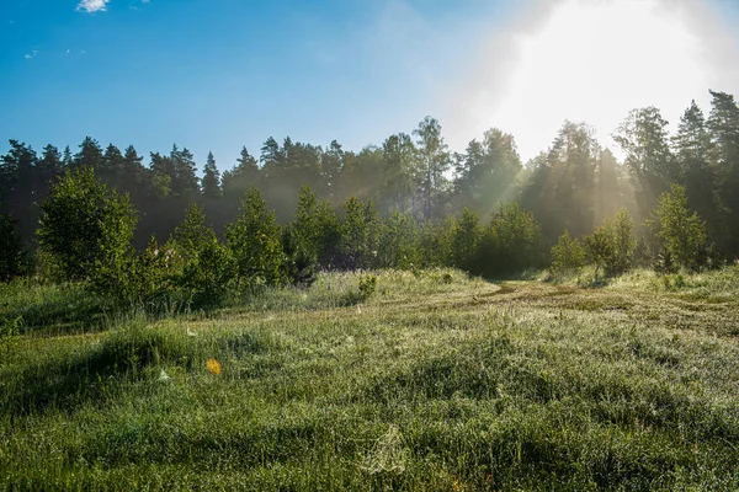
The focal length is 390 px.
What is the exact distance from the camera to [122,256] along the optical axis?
13.5m

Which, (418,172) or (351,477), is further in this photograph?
(418,172)

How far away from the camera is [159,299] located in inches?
571

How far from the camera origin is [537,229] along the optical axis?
35.7m

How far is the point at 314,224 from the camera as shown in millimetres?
28031

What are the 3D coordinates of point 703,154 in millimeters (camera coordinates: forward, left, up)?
(45438, -38493, 10563)

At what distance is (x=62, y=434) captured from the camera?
177 inches

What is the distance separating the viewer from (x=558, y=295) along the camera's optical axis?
1461 cm

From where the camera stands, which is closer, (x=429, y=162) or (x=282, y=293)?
(x=282, y=293)

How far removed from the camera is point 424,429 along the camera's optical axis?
156 inches

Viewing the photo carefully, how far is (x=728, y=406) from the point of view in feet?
13.6

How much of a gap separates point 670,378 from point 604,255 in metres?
19.1

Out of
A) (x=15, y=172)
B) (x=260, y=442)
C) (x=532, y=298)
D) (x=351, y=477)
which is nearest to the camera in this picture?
(x=351, y=477)

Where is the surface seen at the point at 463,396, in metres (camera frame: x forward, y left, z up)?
(4.85, -1.16, -1.85)

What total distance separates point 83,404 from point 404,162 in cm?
5418

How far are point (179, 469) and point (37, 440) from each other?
213 centimetres

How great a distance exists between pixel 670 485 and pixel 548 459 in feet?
2.86

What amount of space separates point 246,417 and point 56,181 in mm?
72442

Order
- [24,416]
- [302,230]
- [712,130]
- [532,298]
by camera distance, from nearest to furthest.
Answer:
[24,416]
[532,298]
[302,230]
[712,130]

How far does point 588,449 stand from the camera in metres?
3.52

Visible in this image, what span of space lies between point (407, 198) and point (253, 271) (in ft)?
169

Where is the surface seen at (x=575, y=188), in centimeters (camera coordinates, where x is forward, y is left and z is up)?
(5138, -2685, 745)

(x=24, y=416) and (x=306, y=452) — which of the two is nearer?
(x=306, y=452)
